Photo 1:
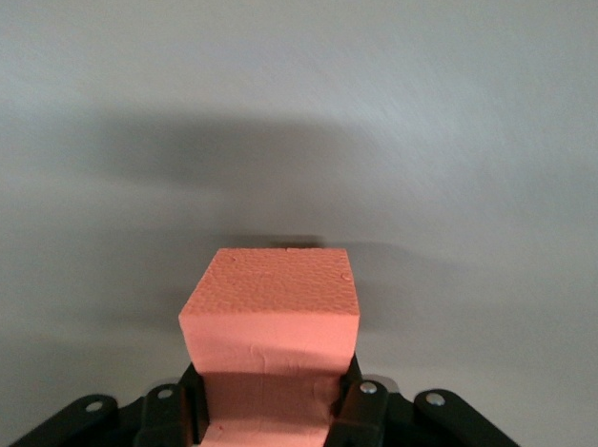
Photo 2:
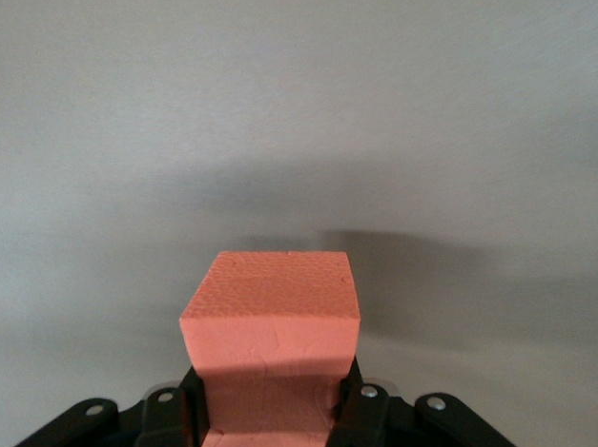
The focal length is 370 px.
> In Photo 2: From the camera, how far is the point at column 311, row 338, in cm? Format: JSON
{"estimate_cm": 12.2}
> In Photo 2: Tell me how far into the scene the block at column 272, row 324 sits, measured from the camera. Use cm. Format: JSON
{"estimate_cm": 12.1}
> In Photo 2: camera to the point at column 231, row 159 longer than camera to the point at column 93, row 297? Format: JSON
{"estimate": false}
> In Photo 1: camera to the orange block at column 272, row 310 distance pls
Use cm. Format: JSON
{"estimate_cm": 11.5}
